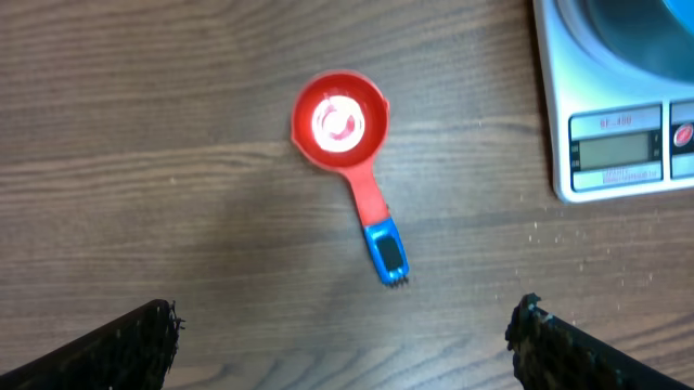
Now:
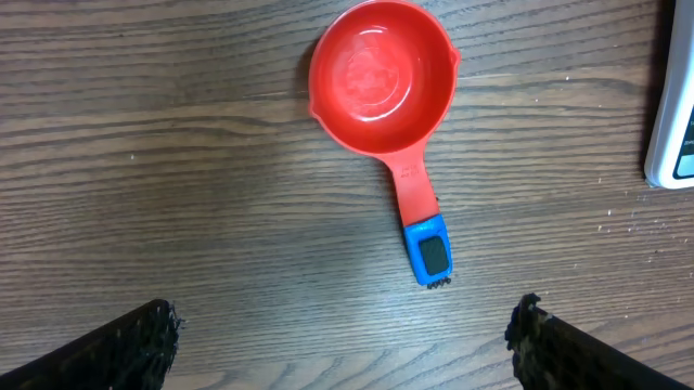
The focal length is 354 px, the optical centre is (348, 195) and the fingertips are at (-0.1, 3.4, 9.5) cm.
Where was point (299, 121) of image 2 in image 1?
[288, 155]
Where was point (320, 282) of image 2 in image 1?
[303, 281]
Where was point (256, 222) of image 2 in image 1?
[255, 230]
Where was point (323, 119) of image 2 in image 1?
[301, 145]
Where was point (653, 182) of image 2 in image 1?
[562, 198]
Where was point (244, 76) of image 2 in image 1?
[253, 126]
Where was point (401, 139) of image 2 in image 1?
[356, 158]
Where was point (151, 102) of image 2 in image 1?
[190, 143]
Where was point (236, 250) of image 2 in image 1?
[239, 253]
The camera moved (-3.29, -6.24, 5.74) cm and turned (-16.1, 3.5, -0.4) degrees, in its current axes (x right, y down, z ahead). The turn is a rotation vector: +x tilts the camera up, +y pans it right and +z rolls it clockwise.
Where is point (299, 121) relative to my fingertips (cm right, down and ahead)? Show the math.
Same point in image 1: (288, 155)
Lens distortion: small
Without the rotation = (288, 155) rotated by (16.1, -3.5, 0.4) degrees = (261, 46)
Shift in y = 46 - 121 = -75 px
Pixels from centre = 46 - 195 = -149 px
Depth = (focal length · move down - pixels from centre · move ahead) / shift = (354 · (-6.24) - (-149) · 5.74) / (-75) = (-2208.96 - (-855.26)) / (-75) = -1353.7 / (-75) = 18.0 cm
Right of the camera = (x - centre x) · depth / focal length = (299 - 348) · 18.0 / 354 = -2.5 cm
Down from the camera = (y - centre y) · depth / focal length = (121 - 195) · 18.0 / 354 = -3.8 cm
Offset = (right, down, depth) - fingertips = (-2.5, -3.8, 18.0) - (-0.1, 3.4, 9.5) = (-2.4, -7.2, 8.5) cm
Between the fingers? no
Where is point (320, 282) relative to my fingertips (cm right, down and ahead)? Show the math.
Same point in image 1: (303, 281)
Lens distortion: small
Without the rotation = (303, 281) rotated by (16.1, -3.5, 0.4) degrees = (282, 180)
Shift in y = 180 - 282 = -102 px
Pixels from centre = 180 - 195 = -15 px
Depth = (focal length · move down - pixels from centre · move ahead) / shift = (354 · (-6.24) - (-15) · 5.74) / (-102) = (-2208.96 - (-86.1)) / (-102) = -2122.86 / (-102) = 20.8 cm
Right of the camera = (x - centre x) · depth / focal length = (320 - 348) · 20.8 / 354 = -1.6 cm
Down from the camera = (y - centre y) · depth / focal length = (282 - 195) · 20.8 / 354 = 5.1 cm
Offset = (right, down, depth) - fingertips = (-1.6, 5.1, 20.8) - (-0.1, 3.4, 9.5) = (-1.5, 1.7, 11.3) cm
Between the fingers? no
